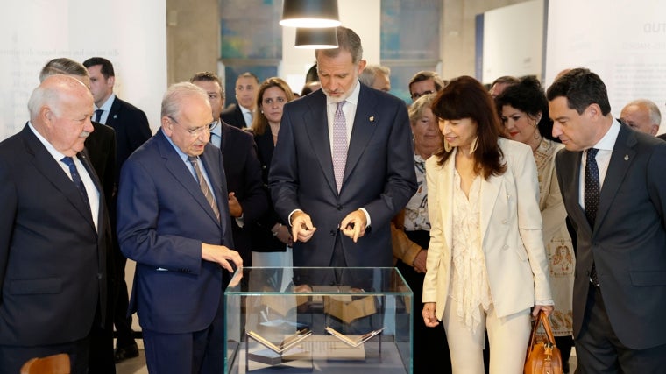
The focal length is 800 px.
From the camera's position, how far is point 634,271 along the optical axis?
128 inches

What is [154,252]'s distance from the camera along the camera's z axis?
320 cm

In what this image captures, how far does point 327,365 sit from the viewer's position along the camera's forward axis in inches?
91.3

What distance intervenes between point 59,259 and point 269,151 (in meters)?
2.62

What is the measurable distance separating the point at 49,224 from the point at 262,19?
1162cm

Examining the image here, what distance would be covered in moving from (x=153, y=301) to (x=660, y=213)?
2.11 m

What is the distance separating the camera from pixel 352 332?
235 cm

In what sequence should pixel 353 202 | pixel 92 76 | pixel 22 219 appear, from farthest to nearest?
pixel 92 76
pixel 353 202
pixel 22 219

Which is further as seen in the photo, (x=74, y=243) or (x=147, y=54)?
(x=147, y=54)

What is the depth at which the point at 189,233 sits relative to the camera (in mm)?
3352

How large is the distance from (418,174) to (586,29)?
6.81 feet

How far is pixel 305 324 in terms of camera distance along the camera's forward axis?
7.66 feet

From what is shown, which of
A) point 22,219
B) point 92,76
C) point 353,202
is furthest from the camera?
point 92,76

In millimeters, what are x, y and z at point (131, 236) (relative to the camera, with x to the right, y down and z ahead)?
(-820, 203, 3242)

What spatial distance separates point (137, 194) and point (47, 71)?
166 centimetres

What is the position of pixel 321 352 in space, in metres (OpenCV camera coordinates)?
(-0.03, 0.48, 2.33)

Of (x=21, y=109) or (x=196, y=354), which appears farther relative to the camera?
(x=21, y=109)

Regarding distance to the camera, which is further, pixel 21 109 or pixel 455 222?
pixel 21 109

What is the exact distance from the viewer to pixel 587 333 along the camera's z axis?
11.5ft

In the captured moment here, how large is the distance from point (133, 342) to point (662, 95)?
4.15 metres

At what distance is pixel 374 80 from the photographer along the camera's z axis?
601cm

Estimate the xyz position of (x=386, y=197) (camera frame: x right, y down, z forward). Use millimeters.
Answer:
(243, 48, 3662)

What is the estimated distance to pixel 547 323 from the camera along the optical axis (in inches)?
132
